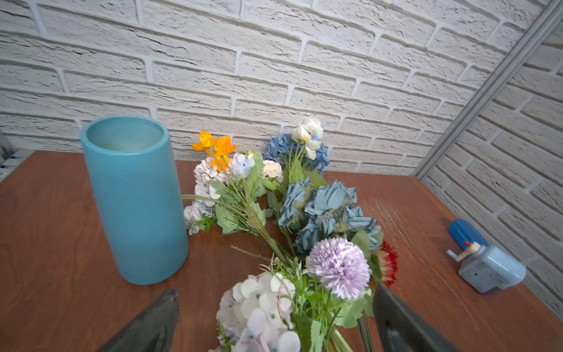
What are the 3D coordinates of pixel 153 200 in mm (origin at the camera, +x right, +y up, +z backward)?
(-136, -19, -217)

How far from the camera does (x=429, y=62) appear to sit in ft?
1.666

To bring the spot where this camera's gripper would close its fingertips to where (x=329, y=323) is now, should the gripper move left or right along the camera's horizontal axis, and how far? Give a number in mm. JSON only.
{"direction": "right", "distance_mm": 63}

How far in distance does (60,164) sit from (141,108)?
0.628 ft

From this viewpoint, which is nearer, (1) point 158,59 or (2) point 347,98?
(1) point 158,59

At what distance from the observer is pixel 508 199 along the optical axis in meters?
0.539

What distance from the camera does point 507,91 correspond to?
54.9cm

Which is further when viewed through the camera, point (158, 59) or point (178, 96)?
point (178, 96)

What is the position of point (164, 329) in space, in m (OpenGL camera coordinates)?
(-0.046, -0.057, -0.081)

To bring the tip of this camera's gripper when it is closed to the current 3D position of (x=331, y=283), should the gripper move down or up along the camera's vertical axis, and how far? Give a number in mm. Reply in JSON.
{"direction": "down", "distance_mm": 46}

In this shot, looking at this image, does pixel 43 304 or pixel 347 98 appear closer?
pixel 43 304

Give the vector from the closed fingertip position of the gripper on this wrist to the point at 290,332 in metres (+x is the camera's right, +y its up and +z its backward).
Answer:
(0.012, -0.077, -0.083)

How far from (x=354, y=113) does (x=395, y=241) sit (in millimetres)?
332

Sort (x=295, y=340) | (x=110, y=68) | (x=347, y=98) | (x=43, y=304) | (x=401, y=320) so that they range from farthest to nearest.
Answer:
1. (x=347, y=98)
2. (x=110, y=68)
3. (x=43, y=304)
4. (x=295, y=340)
5. (x=401, y=320)

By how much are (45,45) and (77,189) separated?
240mm

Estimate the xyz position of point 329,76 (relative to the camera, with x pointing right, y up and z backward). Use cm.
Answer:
(12.7, 23.9, -48.1)

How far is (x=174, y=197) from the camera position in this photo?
0.801 ft

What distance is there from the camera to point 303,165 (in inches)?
19.22

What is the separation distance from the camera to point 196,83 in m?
0.429

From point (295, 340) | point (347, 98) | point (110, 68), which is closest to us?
point (295, 340)

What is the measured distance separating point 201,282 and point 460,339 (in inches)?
18.03

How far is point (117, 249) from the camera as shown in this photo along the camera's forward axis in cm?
25.0

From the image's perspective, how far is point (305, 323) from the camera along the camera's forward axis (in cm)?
19.8

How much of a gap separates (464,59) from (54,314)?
0.945 m

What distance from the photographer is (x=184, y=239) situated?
30.9cm

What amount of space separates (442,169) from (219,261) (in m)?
0.787

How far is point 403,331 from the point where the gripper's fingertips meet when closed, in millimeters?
52
